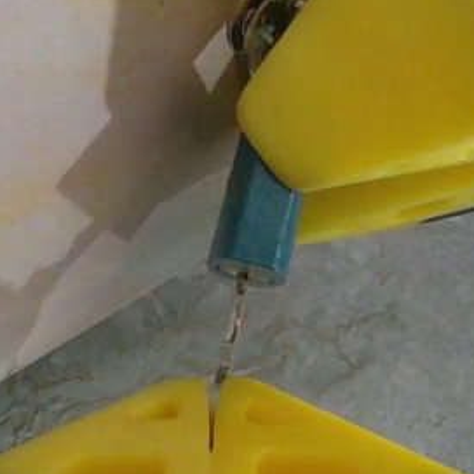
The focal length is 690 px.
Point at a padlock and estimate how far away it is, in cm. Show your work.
Pixel: (255, 227)
Opposite edges: (223, 204), (299, 223)
Size in the image = √((299 − 223)² + (223 − 204)²) = 78 px
True size ≈ 1.0 cm
Distance from the camera = focal length × true size / size in the image = 690 × 1.0 / 78 = 8.8 cm
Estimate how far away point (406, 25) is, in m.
0.077
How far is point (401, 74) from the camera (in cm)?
7.8
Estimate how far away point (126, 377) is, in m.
0.207
